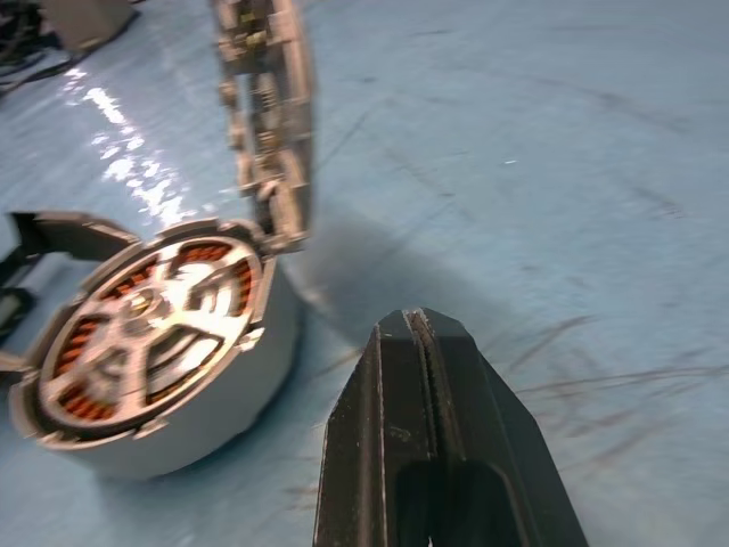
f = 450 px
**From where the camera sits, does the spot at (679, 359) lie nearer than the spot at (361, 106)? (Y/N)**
Y

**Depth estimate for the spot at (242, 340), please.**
Roughly 5.4 in

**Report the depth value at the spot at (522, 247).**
Roughly 6.4 in

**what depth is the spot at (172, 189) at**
Roughly 11.2 in

